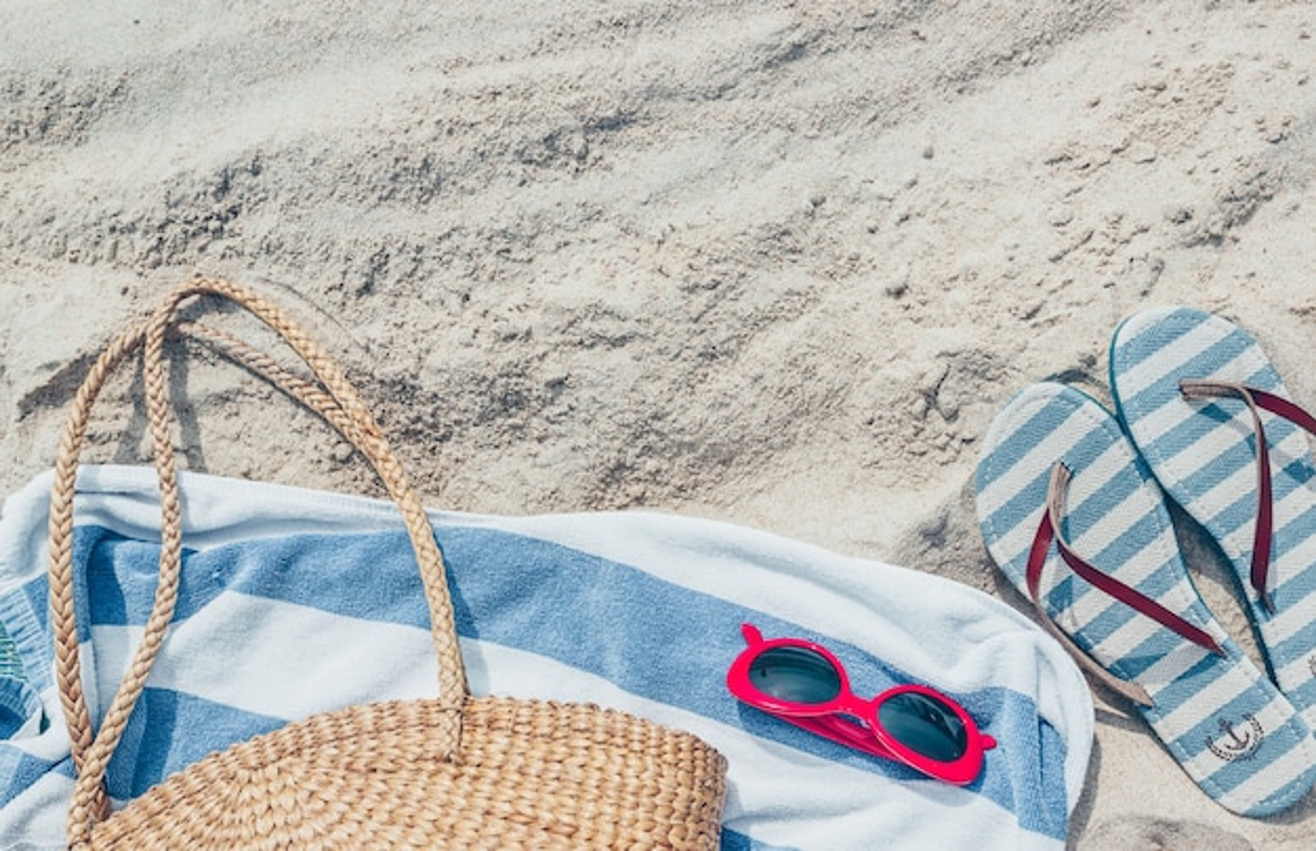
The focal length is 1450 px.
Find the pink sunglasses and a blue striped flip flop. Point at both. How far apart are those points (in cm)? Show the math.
Pink sunglasses: at (854, 717), depth ≈ 78.2 cm
Blue striped flip flop: at (1132, 597), depth ≈ 79.5 cm
Gap in the image plane ≈ 16.6 cm
Depth gap = 79.5 − 78.2 = 1.3 cm
Distance = √(gap in the image plane² + depth gap²) = √(16.6² + 1.3²) = 16.7 cm
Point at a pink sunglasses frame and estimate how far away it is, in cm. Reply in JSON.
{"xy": [858, 711], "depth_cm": 76.8}
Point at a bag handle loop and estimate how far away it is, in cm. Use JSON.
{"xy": [171, 526], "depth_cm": 76.9}
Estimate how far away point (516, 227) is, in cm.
80.3
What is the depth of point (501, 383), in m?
0.80
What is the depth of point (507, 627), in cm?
78.8
